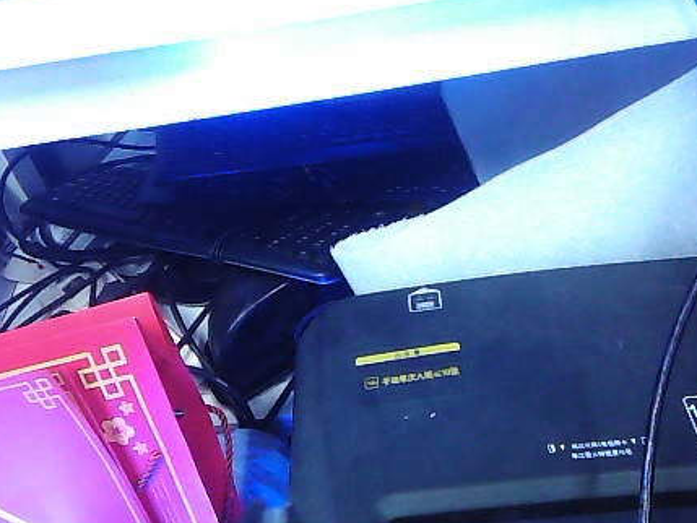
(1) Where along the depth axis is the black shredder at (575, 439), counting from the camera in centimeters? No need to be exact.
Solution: 40 cm
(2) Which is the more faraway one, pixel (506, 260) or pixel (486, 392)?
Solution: Pixel (506, 260)
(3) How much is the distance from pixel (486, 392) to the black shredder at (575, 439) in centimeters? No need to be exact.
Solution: 6 cm
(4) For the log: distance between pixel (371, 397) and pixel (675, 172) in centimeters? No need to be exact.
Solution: 25 cm
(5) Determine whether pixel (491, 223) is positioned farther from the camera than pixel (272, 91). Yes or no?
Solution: Yes
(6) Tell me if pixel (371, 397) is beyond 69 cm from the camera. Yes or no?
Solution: No
